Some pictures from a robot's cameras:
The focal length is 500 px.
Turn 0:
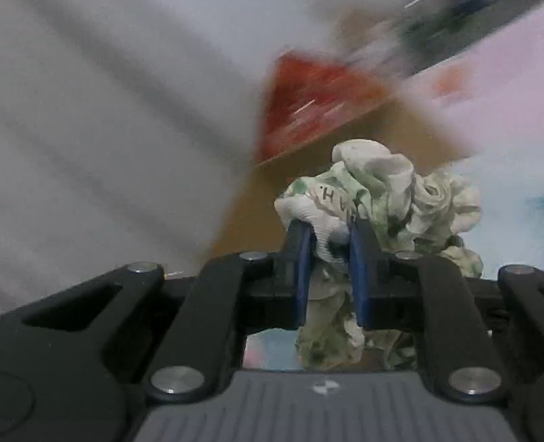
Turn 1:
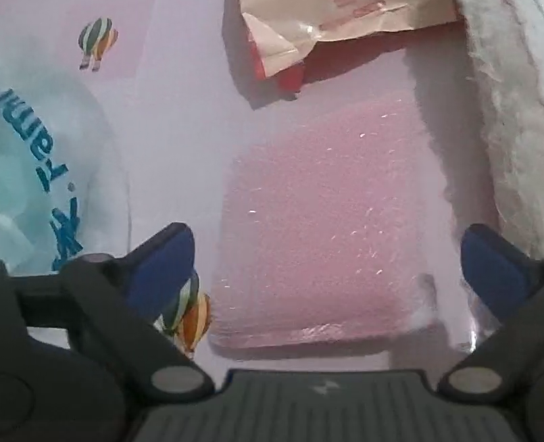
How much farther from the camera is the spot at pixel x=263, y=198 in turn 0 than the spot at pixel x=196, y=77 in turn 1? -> 0.40 metres
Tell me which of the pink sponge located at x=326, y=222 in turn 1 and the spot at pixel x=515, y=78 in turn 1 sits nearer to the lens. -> the spot at pixel x=515, y=78 in turn 1
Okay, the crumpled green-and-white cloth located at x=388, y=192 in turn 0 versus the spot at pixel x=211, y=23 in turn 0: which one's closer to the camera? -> the crumpled green-and-white cloth located at x=388, y=192 in turn 0
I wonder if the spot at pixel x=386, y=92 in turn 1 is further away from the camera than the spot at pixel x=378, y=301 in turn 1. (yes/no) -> yes
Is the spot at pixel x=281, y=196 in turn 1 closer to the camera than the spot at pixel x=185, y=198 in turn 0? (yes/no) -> yes
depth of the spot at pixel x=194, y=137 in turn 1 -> 0.28 metres
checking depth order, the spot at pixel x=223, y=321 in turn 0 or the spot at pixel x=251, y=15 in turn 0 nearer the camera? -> the spot at pixel x=223, y=321 in turn 0
